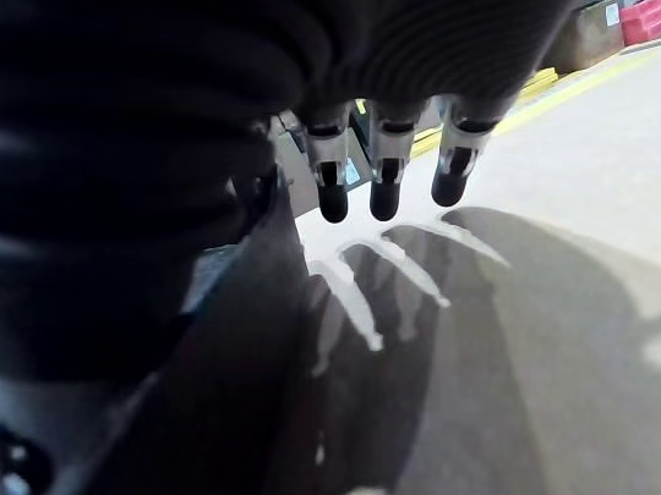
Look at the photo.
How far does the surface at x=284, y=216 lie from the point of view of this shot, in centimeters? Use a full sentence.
The z-distance from the camera to the surface at x=284, y=216 is 10.3 centimeters.

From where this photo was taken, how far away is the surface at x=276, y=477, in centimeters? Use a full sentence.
The surface at x=276, y=477 sits 7.3 centimeters from the camera.

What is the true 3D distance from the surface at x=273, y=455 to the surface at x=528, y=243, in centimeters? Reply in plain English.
Straight-line distance, the surface at x=273, y=455 to the surface at x=528, y=243: 8.0 centimeters.

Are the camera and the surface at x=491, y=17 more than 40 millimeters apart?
yes

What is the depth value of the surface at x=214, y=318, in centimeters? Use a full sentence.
In this image, the depth of the surface at x=214, y=318 is roughly 7.0 centimeters.

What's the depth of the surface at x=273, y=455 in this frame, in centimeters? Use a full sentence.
In camera coordinates, the surface at x=273, y=455 has a depth of 7.8 centimeters.

